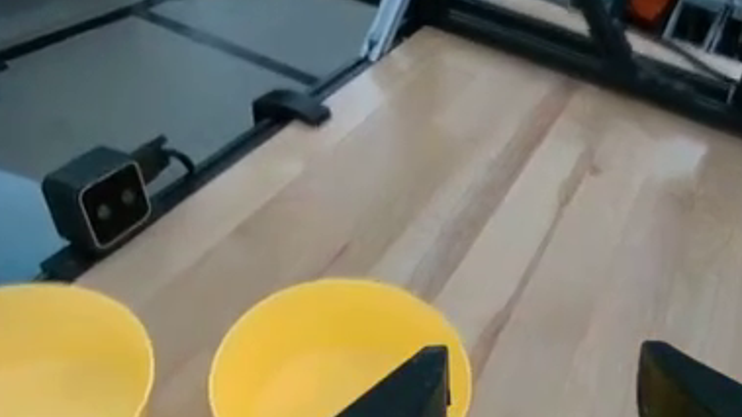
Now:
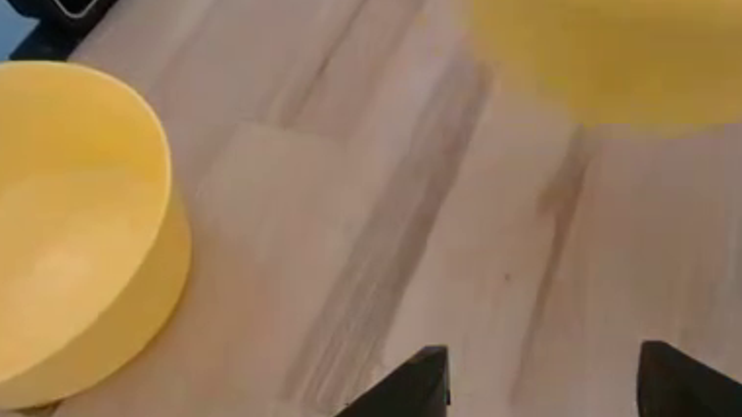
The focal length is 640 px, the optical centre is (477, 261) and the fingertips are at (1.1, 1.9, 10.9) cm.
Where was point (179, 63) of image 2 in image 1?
[166, 294]
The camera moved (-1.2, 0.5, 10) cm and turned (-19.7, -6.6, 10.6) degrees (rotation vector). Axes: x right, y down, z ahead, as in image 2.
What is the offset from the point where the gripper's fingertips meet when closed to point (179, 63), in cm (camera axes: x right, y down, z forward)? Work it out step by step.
In image 1: (166, 294)
Lens distortion: small
Without the rotation = (166, 294) rotated by (19.7, 6.6, -10.6) degrees = (237, 124)
Shift in y = 124 - 63 = 61 px
Pixels from centre = 124 - 261 = -137 px
Depth = (focal length × move down - pixels from centre × move ahead) / shift = (640 × 0.5 - (-137) × 10) / 61 = (320 - (-1370)) / 61 = 1690 / 61 = 27.7 cm
Right of the camera ≈ -13.0 cm
Down from the camera ≈ -8.7 cm
Offset = (right, down, depth) - fingertips = (-13.0, -8.7, 27.7) - (1.1, 1.9, 10.9) = (-14.1, -10.6, 16.8) cm
Is that point where the fingertips would close? no
